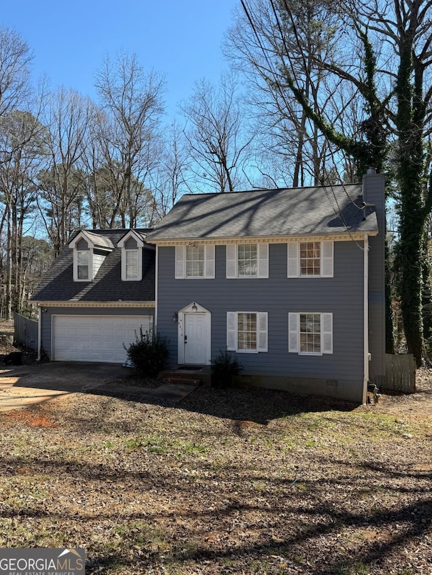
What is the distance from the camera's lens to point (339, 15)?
51.4 feet

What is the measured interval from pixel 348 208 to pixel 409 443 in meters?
8.34

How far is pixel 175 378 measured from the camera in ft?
46.7

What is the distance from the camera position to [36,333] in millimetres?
19589

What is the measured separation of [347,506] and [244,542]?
6.32 ft

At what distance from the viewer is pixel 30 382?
44.2 feet

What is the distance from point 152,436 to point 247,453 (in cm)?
193

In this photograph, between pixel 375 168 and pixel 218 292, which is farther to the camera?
pixel 375 168

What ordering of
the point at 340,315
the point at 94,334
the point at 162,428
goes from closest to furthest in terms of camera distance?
the point at 162,428, the point at 340,315, the point at 94,334

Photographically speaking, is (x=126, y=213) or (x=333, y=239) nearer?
(x=333, y=239)

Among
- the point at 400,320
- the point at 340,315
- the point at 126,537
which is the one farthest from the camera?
the point at 400,320

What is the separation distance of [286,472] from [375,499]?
1.47 m

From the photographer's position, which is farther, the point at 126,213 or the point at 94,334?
the point at 126,213

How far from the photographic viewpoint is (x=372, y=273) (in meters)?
15.2

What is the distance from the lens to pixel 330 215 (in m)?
15.2

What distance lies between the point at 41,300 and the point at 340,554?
1554cm

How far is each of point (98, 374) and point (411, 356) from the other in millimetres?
11785

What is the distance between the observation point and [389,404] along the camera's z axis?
15164mm

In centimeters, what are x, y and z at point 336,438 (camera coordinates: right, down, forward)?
(274, 343, 1004)

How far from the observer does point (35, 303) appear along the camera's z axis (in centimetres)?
1768

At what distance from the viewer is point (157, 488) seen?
20.2ft

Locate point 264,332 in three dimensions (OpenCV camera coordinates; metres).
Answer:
(1.64, 1.52, 14.79)

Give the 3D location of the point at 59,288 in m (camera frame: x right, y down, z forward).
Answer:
(-6.39, 0.04, 18.01)
